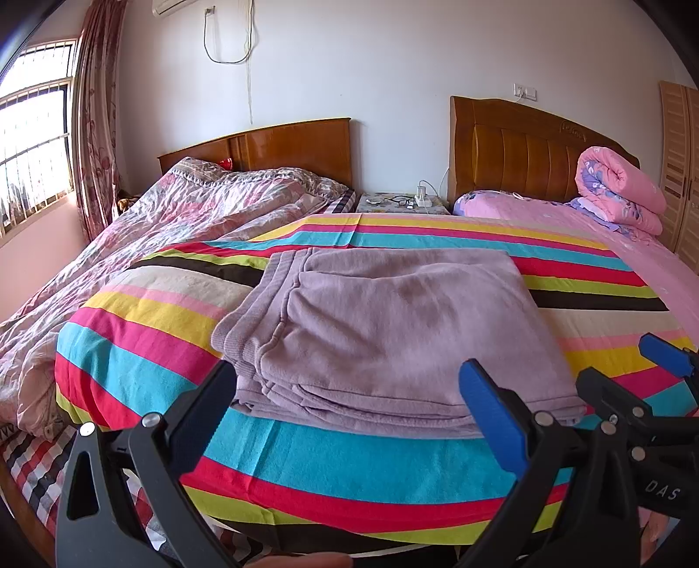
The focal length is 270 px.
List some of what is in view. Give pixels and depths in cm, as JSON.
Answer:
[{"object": "wooden headboard", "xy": [516, 153], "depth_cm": 122.4}, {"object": "striped multicoloured blanket", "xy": [350, 463], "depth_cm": 17.6}]

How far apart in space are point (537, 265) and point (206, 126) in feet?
6.705

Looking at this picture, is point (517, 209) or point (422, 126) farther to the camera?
point (422, 126)

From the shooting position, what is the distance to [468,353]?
8.14 inches

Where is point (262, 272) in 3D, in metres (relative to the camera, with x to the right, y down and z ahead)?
(-0.131, -0.022, 0.395)

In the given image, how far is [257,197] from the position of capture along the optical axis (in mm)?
1270

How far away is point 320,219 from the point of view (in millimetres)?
608

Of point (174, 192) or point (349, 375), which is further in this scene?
point (174, 192)

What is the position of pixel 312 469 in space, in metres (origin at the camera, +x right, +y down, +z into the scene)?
(-0.028, 0.141, 0.173)

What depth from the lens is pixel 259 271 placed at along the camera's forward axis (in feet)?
1.308

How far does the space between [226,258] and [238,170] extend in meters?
1.479

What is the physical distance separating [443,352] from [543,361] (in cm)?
9.9

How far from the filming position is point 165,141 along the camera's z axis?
151.7 cm

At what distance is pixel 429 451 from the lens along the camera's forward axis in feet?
0.581

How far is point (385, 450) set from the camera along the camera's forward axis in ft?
0.600

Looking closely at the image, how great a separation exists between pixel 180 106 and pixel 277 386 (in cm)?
220.4

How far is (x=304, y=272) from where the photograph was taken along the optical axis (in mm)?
290
